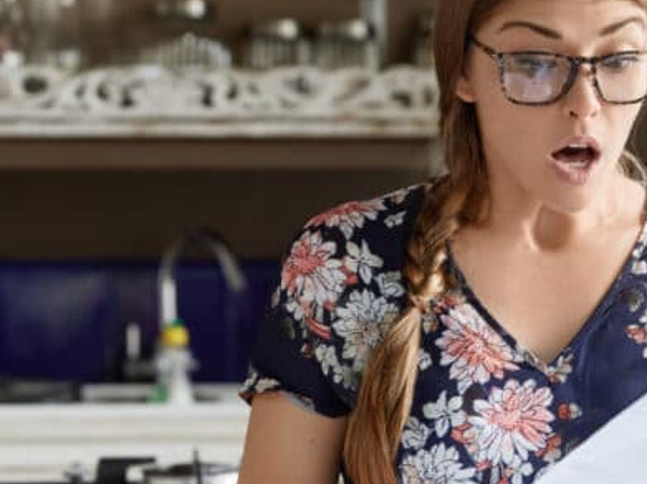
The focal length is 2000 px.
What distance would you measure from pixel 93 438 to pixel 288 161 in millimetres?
746

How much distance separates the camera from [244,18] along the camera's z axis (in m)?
4.55

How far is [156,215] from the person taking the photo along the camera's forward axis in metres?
4.60

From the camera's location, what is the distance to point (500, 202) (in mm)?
1817

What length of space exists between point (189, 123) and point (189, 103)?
0.04 m

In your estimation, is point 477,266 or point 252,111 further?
point 252,111

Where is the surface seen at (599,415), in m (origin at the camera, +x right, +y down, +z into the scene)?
(0.24, 0.15, 1.72)

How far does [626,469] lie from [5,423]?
8.99 feet

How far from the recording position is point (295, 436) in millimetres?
1758

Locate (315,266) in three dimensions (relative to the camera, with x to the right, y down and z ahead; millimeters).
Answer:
(-7, 22, 1792)

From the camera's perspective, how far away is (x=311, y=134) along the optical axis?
4197 mm

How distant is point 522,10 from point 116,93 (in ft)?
8.23

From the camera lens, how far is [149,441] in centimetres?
393

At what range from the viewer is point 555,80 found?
5.50 feet

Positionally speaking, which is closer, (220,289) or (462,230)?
(462,230)

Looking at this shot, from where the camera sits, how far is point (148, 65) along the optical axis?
420 cm

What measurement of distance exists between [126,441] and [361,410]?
227 cm

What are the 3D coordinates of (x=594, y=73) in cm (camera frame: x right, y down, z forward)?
(23, -14, 167)

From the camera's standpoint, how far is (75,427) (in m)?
3.93

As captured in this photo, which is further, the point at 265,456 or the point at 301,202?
the point at 301,202

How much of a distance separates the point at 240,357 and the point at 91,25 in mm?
797
